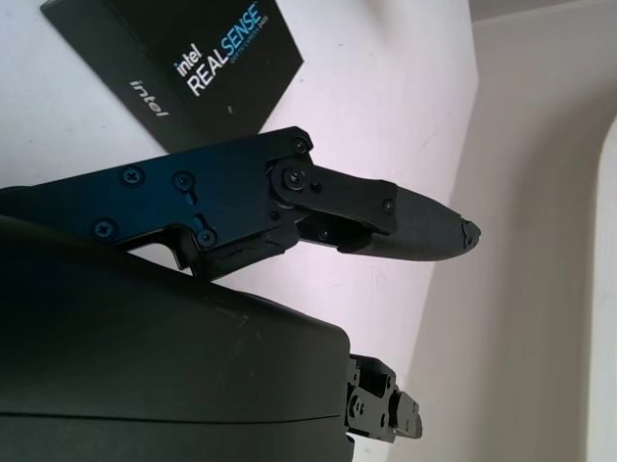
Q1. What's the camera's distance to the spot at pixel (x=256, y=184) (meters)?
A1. 0.085 meters.

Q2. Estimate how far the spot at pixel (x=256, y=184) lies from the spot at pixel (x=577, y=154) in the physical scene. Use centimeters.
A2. 67.1 centimeters

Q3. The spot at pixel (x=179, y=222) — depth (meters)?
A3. I'd estimate 0.076 meters.

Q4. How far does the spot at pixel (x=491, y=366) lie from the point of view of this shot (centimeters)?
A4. The spot at pixel (x=491, y=366) sits about 50.4 centimeters away.

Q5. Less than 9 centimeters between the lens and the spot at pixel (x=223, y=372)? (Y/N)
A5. Y

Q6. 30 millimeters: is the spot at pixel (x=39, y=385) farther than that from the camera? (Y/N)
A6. Y

